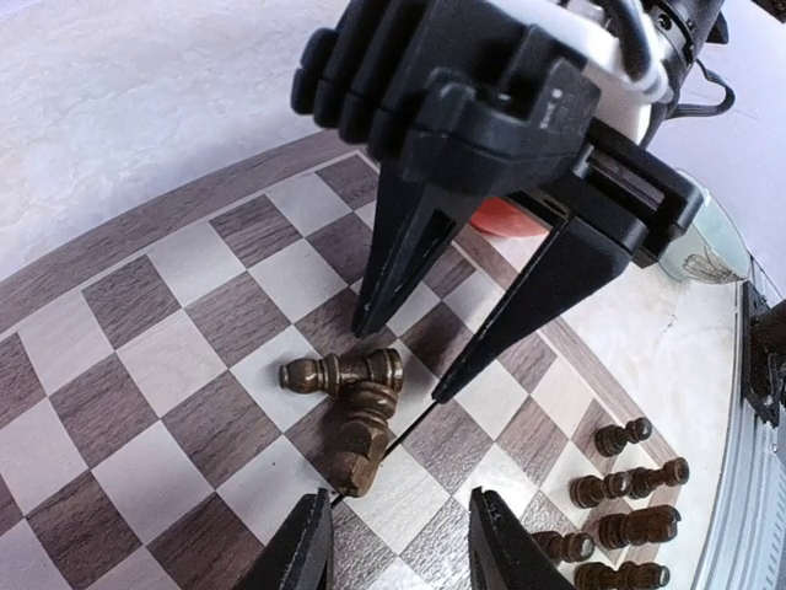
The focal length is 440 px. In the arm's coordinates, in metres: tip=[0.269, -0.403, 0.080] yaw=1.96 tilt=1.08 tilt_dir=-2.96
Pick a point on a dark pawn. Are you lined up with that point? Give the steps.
Dark pawn: at (612, 439)
Where the gripper would land if lowered straight down: (349, 523)
Gap right in the picture ≈ 0.121 m
Gap up in the picture ≈ 0.032 m
Picture right, in the arm's axes = (cos(yaw), sin(yaw)) = (cos(1.96), sin(1.96)) = (-0.379, 0.925)
Picture up, in the arm's axes = (-sin(yaw), cos(yaw)) = (-0.925, -0.379)
Move = gap right · picture right + gap up · picture up = 0.121 · (-0.379, 0.925) + 0.032 · (-0.925, -0.379) = (-0.075, 0.100) m
Goal = tip + move = (0.269, -0.403) + (-0.075, 0.100) = (0.194, -0.303) m
Distance to move = √((-0.075)² + 0.100²) = 0.125 m
Lined up (within 0.02 m)? 0.125 ≥ 0.02, so no
